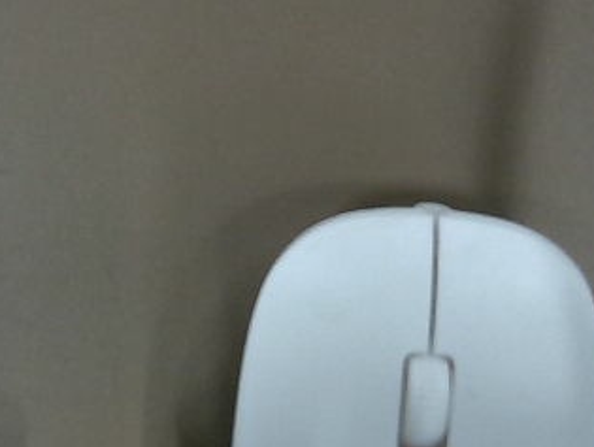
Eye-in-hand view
Quick check: how far is the surface at column 234, row 170 from the surface at column 99, row 83? Reply in plain English.
The distance is about 26 mm.
Please report the distance between the lens and the surface at column 99, row 83. Reply in plain English.
It's about 143 mm away.
What distance is the surface at column 80, row 229 from the camera at? Reply in plain English.
Roughly 150 mm.
I want to know how far the surface at column 195, row 125 is from the surface at column 478, row 351. Reply in plain English.
approx 60 mm
i need the depth for the surface at column 234, row 170
Reply in plain English.
About 147 mm.
Roughly how far is the surface at column 80, row 229 from the surface at column 231, row 398 in the actual scene? Reply in plain English.
Approximately 41 mm.
How far back from the lens is the surface at column 187, row 40? Reply in plain English.
Its depth is about 140 mm.
